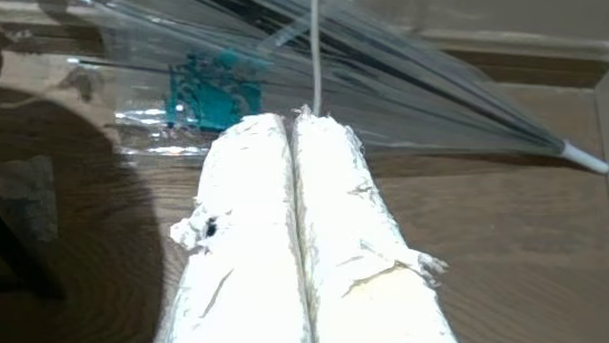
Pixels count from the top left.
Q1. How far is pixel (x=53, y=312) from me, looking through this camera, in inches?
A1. 28.6 inches, roughly.

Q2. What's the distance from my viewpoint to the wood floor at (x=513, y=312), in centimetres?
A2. About 74.1 centimetres.

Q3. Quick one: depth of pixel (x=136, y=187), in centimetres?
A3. That's 78.0 centimetres.

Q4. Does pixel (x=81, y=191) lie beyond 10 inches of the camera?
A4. yes

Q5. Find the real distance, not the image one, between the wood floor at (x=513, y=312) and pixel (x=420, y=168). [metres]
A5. The distance is about 0.175 metres.

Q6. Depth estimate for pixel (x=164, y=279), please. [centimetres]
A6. Somewhere near 75.2 centimetres.

